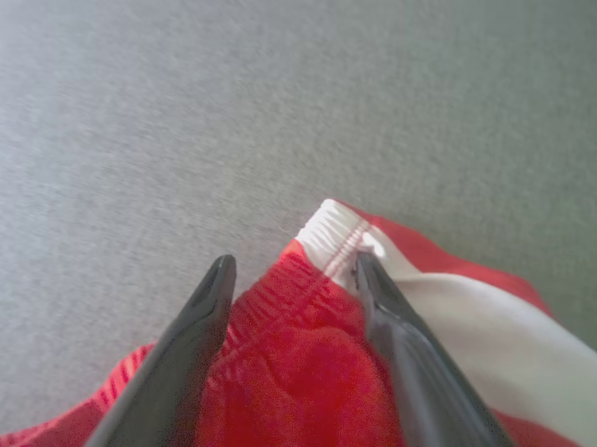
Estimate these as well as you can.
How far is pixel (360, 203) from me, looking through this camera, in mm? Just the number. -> 118
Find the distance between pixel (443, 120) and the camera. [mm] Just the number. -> 127
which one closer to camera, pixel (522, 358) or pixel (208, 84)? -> pixel (522, 358)
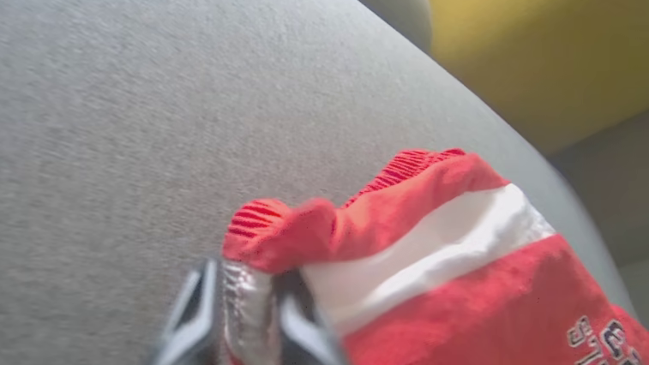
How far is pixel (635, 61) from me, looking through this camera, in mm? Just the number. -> 698
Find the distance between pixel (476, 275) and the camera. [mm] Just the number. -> 171
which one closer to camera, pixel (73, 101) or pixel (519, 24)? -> pixel (73, 101)
